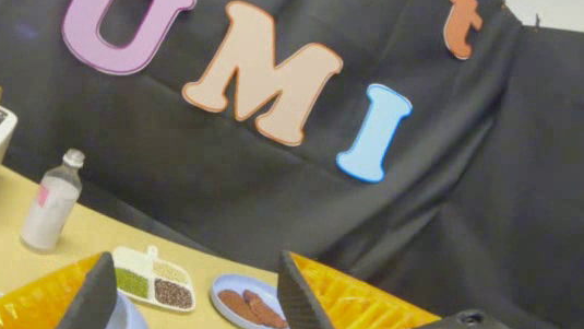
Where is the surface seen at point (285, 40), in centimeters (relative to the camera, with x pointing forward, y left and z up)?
(89.0, 0.7, 36.7)

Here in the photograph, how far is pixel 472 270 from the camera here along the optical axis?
1013 mm

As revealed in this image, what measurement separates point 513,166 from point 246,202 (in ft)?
3.000

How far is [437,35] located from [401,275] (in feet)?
3.036

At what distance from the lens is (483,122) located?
3.925 ft

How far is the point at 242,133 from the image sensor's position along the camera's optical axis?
0.892 metres

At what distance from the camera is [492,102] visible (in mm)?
1181

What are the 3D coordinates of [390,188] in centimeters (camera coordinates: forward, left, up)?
(104.8, -29.7, -8.7)

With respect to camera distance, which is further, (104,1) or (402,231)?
(402,231)

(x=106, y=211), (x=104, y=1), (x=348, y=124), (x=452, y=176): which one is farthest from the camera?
(x=452, y=176)

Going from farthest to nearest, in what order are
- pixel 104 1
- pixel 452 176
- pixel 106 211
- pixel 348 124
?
pixel 452 176, pixel 348 124, pixel 106 211, pixel 104 1

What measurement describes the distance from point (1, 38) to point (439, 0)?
4.502 ft

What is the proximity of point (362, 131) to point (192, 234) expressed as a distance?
568 millimetres

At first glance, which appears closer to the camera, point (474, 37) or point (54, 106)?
point (54, 106)

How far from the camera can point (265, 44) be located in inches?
34.17

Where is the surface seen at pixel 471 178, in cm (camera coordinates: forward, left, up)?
(117.2, -64.6, -7.9)

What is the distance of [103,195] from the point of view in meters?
0.811

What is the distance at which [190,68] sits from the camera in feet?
2.670

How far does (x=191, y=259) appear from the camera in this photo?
72.5 cm

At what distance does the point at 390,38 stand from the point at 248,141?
1.861 feet

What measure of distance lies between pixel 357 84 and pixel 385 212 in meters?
0.451

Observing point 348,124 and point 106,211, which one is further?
point 348,124

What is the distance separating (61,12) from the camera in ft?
2.178
